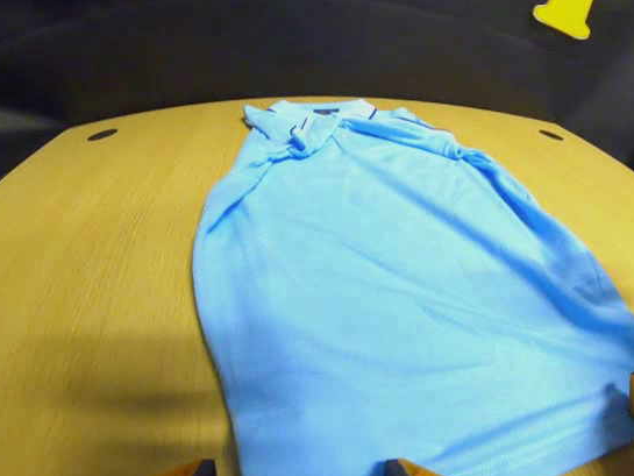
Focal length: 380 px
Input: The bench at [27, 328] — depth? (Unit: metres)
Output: ~0.182 m
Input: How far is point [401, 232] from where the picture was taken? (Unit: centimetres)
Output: ~27.4 cm
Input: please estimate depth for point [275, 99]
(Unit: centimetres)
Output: ~64.1 cm
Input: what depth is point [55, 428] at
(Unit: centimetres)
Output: ~12.6 cm
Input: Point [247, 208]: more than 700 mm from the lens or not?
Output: no
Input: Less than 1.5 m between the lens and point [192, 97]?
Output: yes
